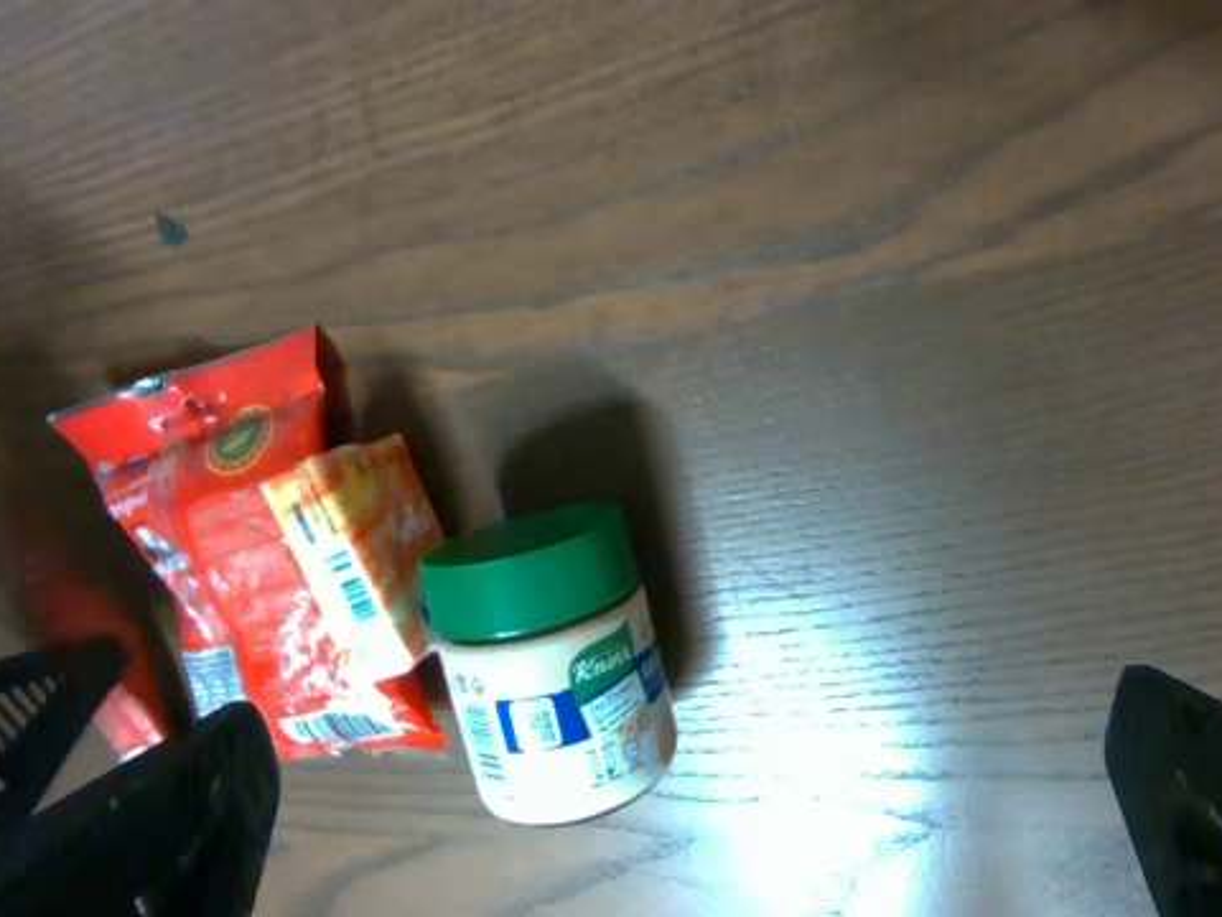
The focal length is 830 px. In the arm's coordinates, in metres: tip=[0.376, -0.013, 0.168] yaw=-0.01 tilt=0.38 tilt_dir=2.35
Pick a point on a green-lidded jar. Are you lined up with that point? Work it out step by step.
Green-lidded jar: pixel (533, 584)
Going straight down, the gripper lands at: (824, 476)
Error right in the picture ≈ -0.074 m
Error up in the picture ≈ -0.024 m
Picture right, in the arm's axes = (cos(yaw), sin(yaw)) = (cos(-0.01), sin(-0.01)) = (1.000, -0.010)
Picture up, in the arm's axes = (-sin(yaw), cos(yaw)) = (0.010, 1.000)
Move = error right × picture right + error up × picture up = -0.074 × (1.000, -0.010) + (-0.024) × (0.010, 1.000) = (-0.074, -0.023) m
New position = tip + move = (0.376, -0.013) + (-0.074, -0.023) = (0.302, -0.036) m
Length of the move = √((-0.074)² + (-0.023)²) = 0.077 m
Lined up (within 0.02 m)? 0.077 ≥ 0.02, so no
